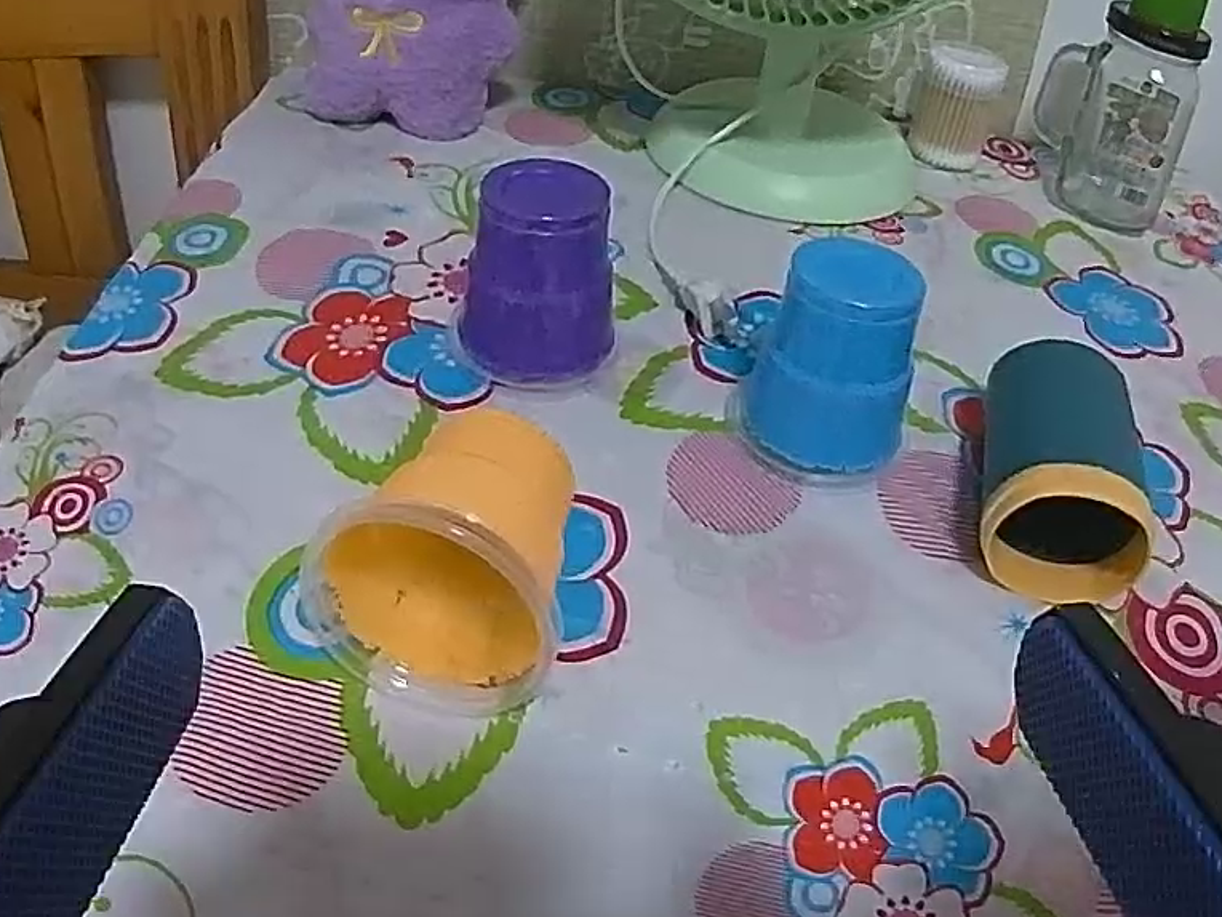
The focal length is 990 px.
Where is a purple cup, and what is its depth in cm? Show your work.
Position in the image: (539, 272)
Endpoints: (536, 157), (536, 386)
Size in pixels = 386 − 157 = 229 px
Real size ≈ 9.5 cm
Distance from the camera = focal length × real size / size in pixels = 990 × 9.5 / 229 = 41.1 cm
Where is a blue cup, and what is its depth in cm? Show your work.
Position in the image: (835, 357)
Endpoints: (796, 473), (885, 248)
Size in pixels = √((885 − 796)² + (473 − 248)²) = 242 px
Real size ≈ 9.4 cm
Distance from the camera = focal length × real size / size in pixels = 990 × 9.4 / 242 = 38.5 cm
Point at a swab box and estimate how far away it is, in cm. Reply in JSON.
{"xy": [960, 109], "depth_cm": 61.5}
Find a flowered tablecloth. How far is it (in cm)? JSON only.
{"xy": [752, 797], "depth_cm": 26.6}
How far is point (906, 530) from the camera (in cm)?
36.1
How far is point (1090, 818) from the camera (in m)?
0.09
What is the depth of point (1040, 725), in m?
0.10
